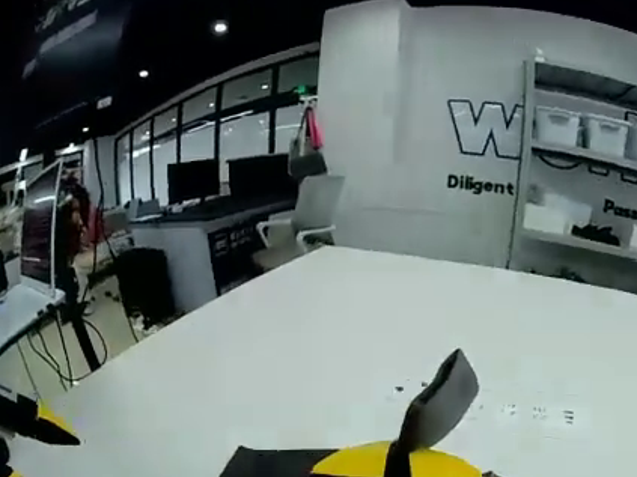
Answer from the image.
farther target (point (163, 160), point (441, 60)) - point (163, 160)
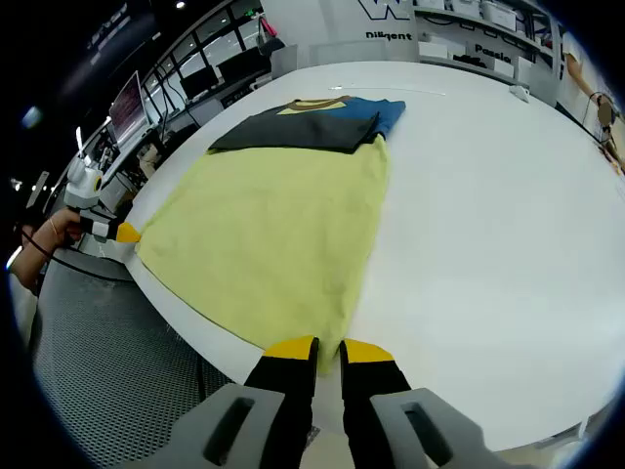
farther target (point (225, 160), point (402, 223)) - point (225, 160)
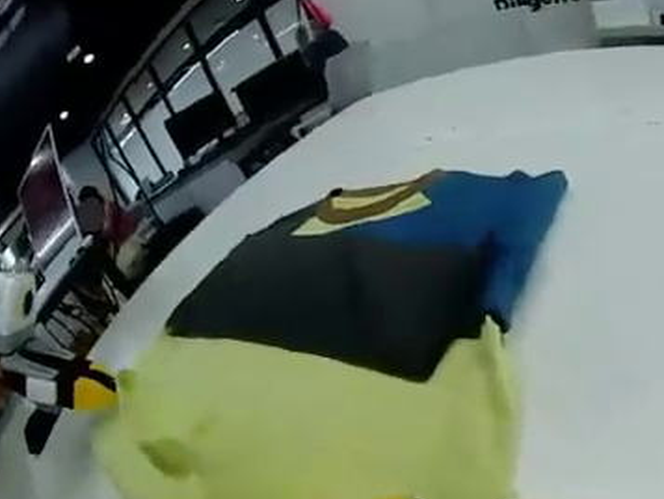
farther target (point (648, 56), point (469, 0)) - point (469, 0)
